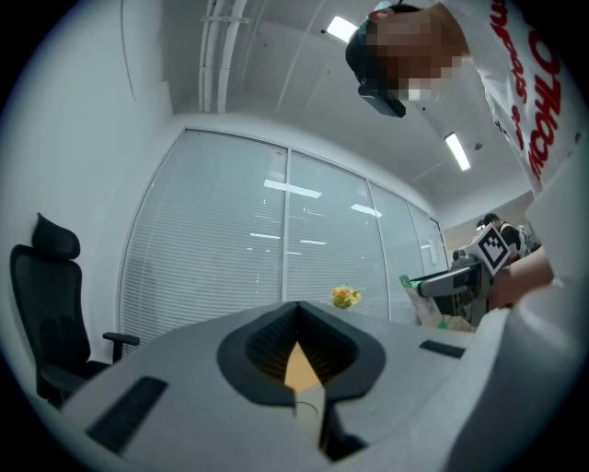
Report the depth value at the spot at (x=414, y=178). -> It's roughly 2.49m from the lens.
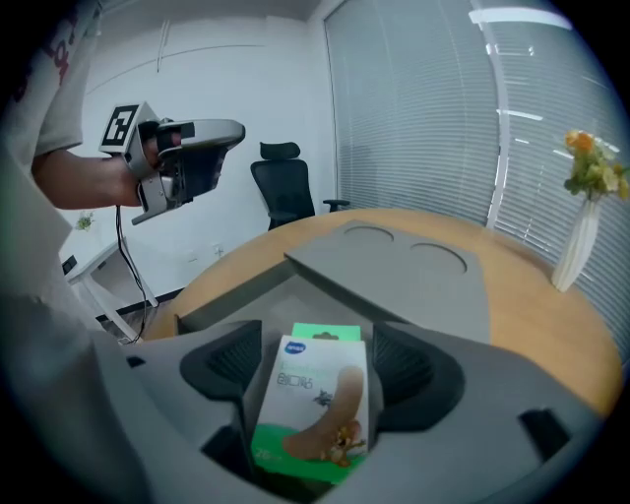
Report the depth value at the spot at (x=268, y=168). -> It's roughly 1.03m from the lens.
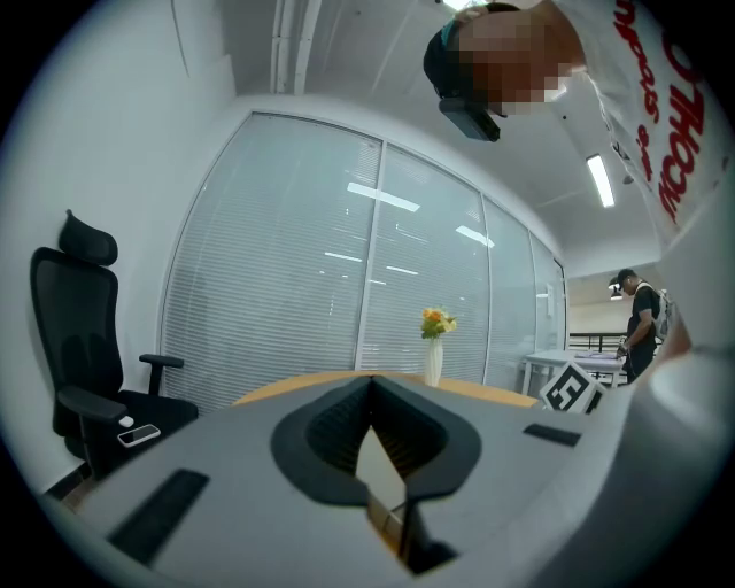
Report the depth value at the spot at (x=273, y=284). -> It's roughly 0.79m from the lens.
